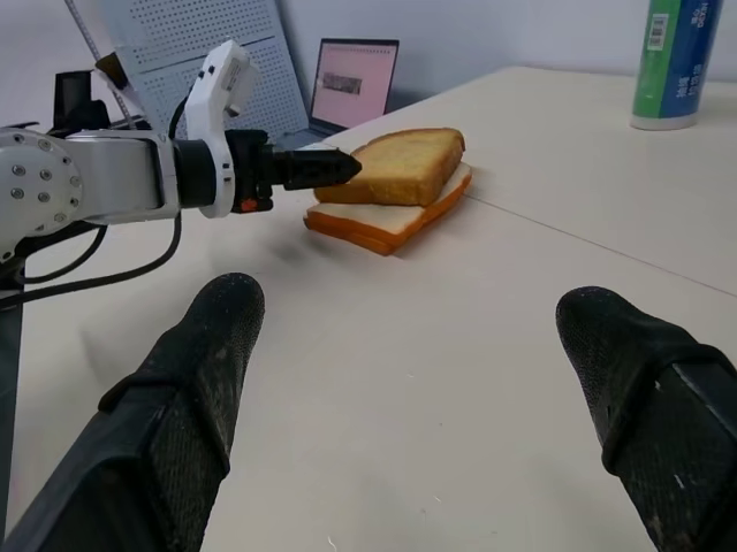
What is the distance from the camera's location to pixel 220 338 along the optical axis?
0.077 meters

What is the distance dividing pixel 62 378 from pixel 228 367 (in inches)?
11.77

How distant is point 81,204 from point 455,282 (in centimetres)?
23.8

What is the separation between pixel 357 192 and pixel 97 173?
197 mm

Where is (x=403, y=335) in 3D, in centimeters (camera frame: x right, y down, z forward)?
(2.5, 3.7, 28.2)

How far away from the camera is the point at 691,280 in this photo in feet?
0.896

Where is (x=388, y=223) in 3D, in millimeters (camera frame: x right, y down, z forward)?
(20, -41, 354)

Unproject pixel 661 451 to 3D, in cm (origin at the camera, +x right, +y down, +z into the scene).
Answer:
(4.5, 2.6, 6.8)

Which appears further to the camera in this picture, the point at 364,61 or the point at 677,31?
the point at 364,61

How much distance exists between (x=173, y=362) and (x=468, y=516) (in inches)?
6.38

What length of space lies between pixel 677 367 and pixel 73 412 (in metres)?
0.322

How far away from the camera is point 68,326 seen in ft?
1.180

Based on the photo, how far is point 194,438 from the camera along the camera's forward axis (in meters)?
0.067

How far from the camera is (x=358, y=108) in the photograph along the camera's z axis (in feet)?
3.251

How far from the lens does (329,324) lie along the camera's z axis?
0.996 feet

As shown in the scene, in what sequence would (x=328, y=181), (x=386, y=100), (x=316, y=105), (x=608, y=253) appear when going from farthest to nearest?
(x=316, y=105) > (x=386, y=100) > (x=328, y=181) > (x=608, y=253)

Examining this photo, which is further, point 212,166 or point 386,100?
point 386,100

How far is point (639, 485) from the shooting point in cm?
7.3

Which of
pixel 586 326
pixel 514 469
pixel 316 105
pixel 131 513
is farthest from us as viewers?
pixel 316 105

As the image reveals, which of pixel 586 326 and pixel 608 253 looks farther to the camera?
pixel 608 253

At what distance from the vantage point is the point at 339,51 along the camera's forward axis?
1039 mm

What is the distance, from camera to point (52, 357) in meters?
0.331

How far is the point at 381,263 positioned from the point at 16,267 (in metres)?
0.233
